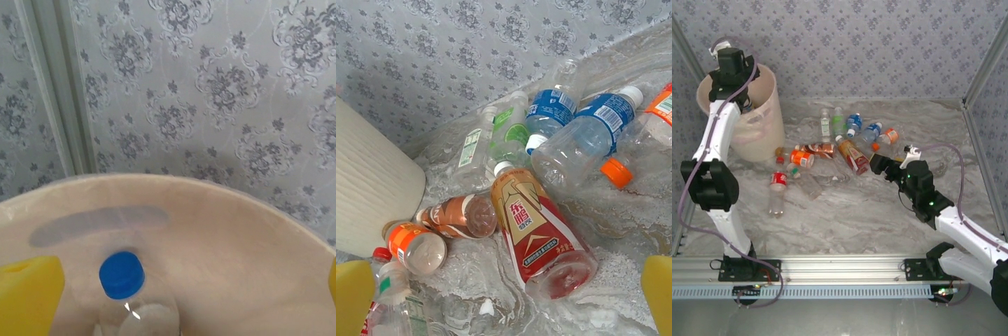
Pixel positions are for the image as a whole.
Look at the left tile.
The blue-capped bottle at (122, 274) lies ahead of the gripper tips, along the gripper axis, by 7 cm.
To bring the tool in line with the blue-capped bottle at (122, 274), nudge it left.
